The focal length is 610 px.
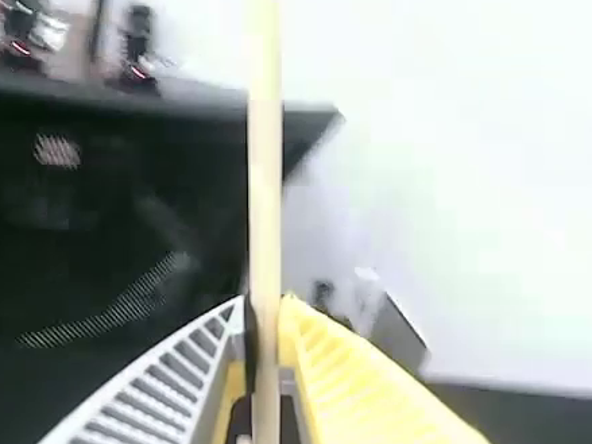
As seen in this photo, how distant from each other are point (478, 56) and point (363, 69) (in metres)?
0.23

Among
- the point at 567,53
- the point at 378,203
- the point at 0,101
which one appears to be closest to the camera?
the point at 0,101

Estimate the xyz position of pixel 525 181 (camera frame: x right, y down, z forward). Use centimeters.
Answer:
(38.1, -6.7, 102.2)

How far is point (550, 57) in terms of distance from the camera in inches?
36.93

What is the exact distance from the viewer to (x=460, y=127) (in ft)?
3.59

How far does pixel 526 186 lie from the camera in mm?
1022

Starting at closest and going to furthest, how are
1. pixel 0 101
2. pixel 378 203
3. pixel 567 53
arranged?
pixel 0 101 → pixel 567 53 → pixel 378 203

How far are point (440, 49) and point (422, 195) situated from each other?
28.4 cm

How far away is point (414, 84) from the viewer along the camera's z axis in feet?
3.70

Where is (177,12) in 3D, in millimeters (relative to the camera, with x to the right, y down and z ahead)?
(-263, -462, 1343)

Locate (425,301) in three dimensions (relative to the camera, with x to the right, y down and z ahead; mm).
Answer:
(262, 161, 1251)

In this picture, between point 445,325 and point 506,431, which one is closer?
point 506,431

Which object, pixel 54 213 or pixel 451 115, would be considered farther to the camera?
pixel 451 115

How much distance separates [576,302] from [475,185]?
25.9 centimetres

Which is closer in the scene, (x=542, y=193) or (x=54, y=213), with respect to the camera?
(x=54, y=213)

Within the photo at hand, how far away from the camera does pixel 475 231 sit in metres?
1.12

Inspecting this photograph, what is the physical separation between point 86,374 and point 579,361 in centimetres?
78.8

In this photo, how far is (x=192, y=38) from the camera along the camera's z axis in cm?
136.3

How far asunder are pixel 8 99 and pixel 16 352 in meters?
0.20

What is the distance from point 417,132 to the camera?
1.16 m

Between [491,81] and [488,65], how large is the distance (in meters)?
0.03

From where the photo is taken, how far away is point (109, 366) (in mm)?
515

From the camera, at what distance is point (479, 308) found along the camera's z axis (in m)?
1.14
